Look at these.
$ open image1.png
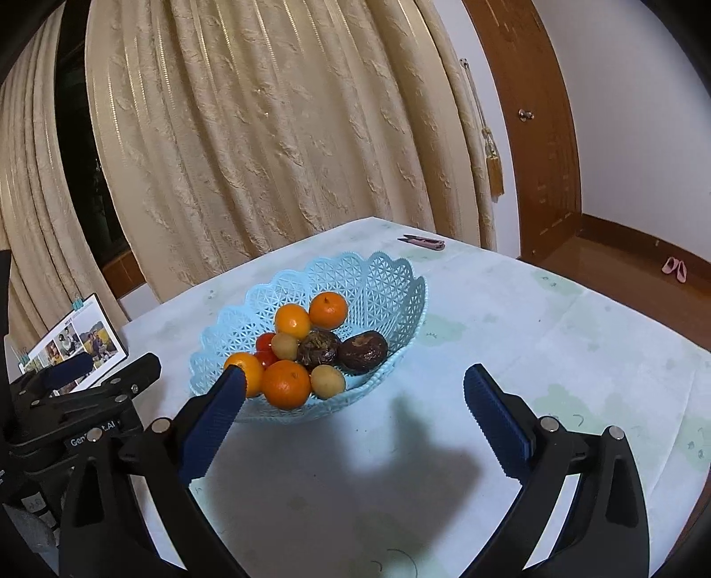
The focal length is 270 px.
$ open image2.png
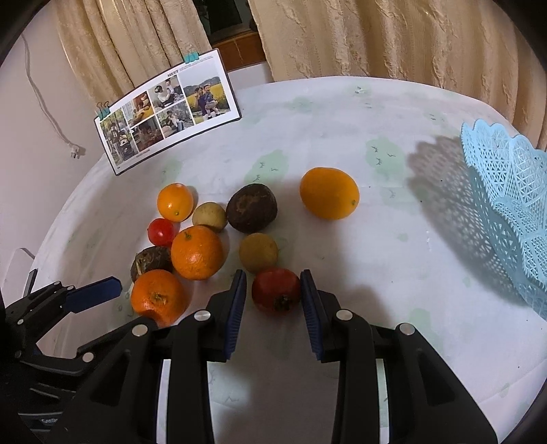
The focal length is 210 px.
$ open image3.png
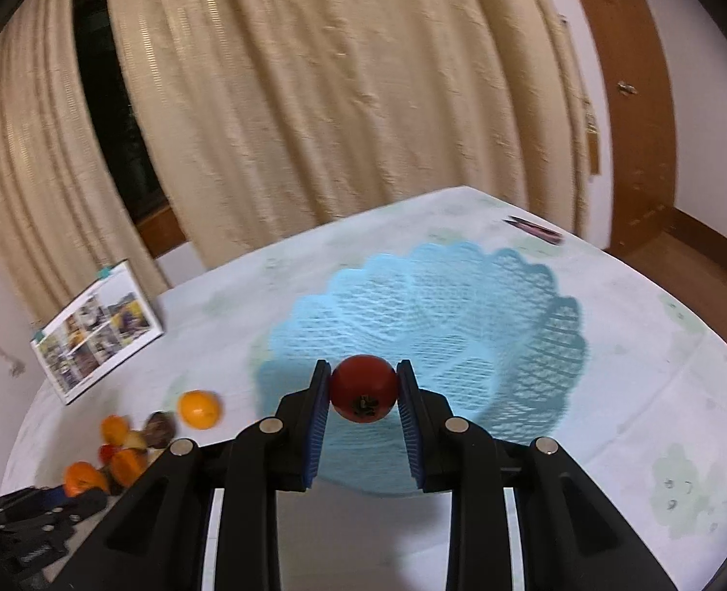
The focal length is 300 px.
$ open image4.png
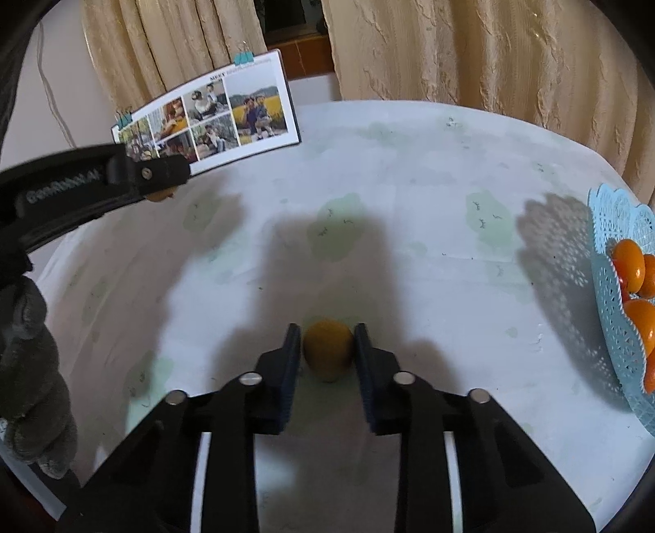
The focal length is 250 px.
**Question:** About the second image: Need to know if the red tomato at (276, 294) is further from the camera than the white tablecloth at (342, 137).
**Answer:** no

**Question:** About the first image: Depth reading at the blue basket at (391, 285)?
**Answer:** Around 259 mm.

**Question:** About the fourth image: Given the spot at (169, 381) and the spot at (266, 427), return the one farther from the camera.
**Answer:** The spot at (169, 381) is the more distant one.

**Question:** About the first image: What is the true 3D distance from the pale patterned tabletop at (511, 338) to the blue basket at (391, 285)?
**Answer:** Around 122 mm.

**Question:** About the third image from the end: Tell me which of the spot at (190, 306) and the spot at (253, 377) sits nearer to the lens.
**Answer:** The spot at (253, 377).

